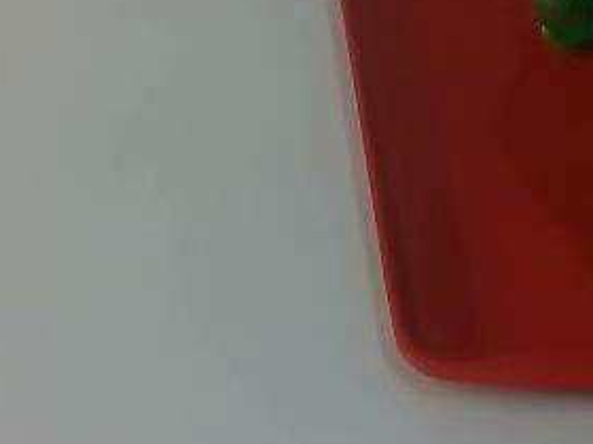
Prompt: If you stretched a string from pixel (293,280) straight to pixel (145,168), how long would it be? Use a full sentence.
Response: distance from pixel (293,280) to pixel (145,168) is roughly 92 millimeters

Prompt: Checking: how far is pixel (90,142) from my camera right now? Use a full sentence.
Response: The distance from the camera to pixel (90,142) is 573 millimeters.

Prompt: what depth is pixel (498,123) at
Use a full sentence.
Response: The z-distance from the camera to pixel (498,123) is 556 millimeters.

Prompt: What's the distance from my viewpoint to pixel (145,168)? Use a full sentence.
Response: The scene depth at pixel (145,168) is 559 millimeters.

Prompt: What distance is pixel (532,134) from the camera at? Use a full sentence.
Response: The camera is separated from pixel (532,134) by 550 millimeters.

